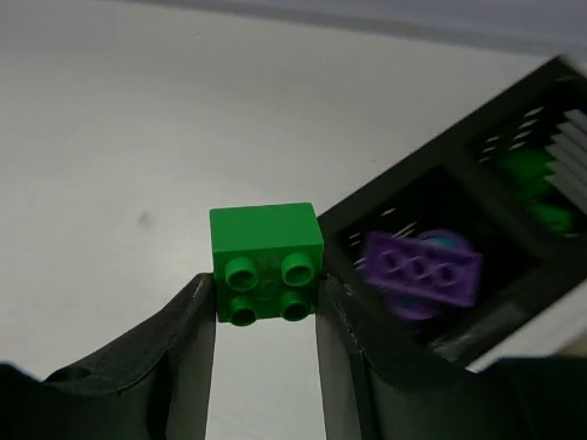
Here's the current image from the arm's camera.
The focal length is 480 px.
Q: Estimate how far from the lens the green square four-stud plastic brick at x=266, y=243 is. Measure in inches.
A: 5.3 in
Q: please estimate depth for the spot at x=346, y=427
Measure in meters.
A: 0.087 m
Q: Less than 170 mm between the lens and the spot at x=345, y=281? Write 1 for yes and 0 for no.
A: 0
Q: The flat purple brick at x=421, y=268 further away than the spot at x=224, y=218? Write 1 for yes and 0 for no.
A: 1
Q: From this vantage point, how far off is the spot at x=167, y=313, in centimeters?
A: 10.9 cm
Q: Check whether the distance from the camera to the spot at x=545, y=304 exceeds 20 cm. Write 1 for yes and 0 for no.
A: 1
